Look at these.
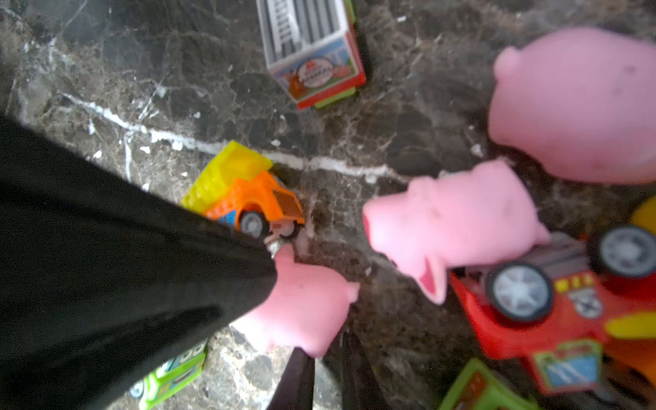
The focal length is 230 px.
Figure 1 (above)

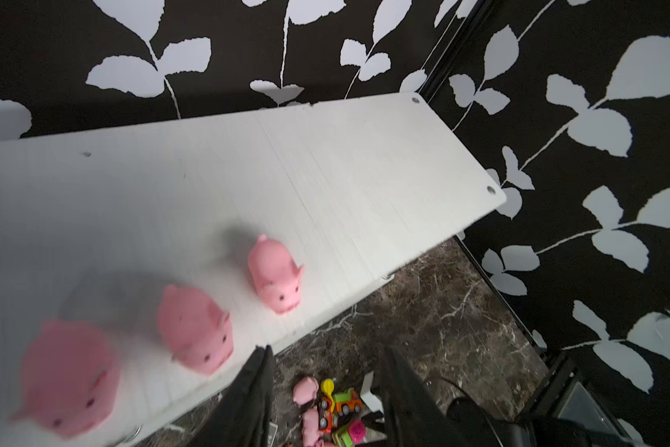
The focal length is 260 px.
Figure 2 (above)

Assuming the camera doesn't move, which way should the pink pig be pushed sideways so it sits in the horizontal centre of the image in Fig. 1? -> left
